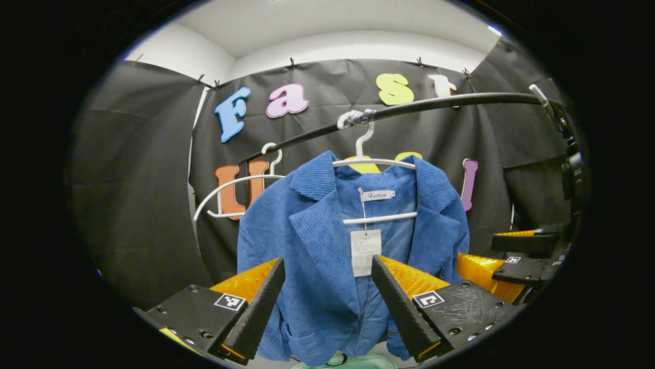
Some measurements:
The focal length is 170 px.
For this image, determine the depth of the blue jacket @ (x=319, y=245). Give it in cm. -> The blue jacket @ (x=319, y=245) sits about 18 centimeters away.
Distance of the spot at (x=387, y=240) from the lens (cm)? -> The camera is 24 centimeters from the spot at (x=387, y=240).
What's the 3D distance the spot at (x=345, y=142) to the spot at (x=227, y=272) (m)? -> Close to 0.92 meters.
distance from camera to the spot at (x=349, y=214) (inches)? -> 10 inches or so.
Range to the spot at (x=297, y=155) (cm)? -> Its depth is about 69 centimeters.
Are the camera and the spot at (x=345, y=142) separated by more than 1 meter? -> No
